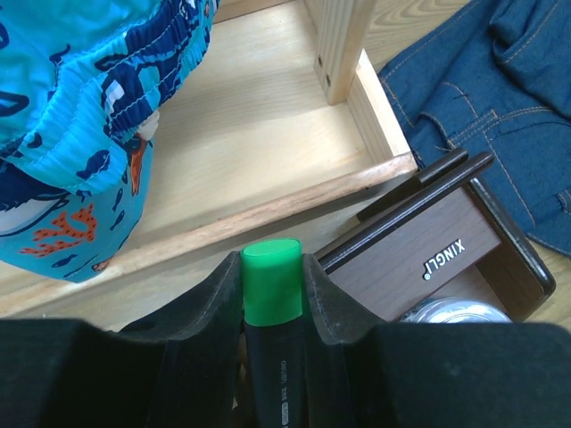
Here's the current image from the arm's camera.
Looking through the camera, point 367,197 is about 30.5 centimeters away.
Looking through the camera, point 32,251 is about 18.6 centimeters away.
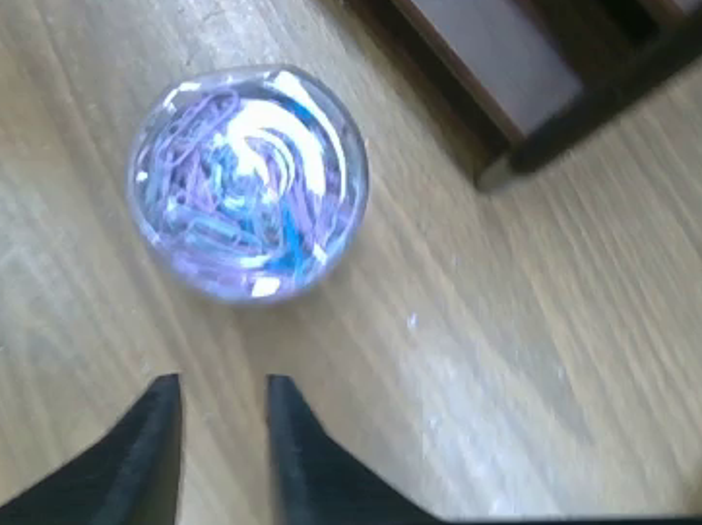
Looking through the camera, point 350,502 is about 8.5 centimeters away.
Looking through the camera, point 685,144 is about 24.1 centimeters away.
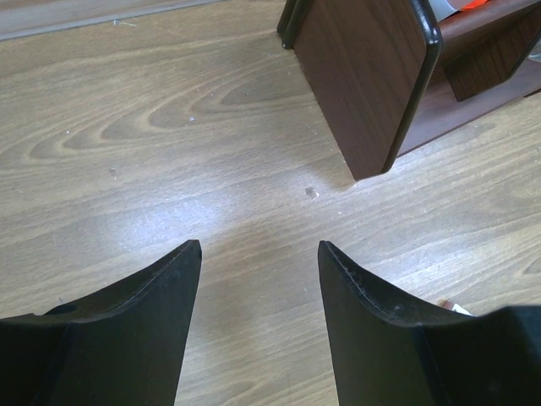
Looking through the camera, point 228,233 is about 25.3 centimeters away.
Looking through the camera, point 283,171 is about 26.1 centimeters away.
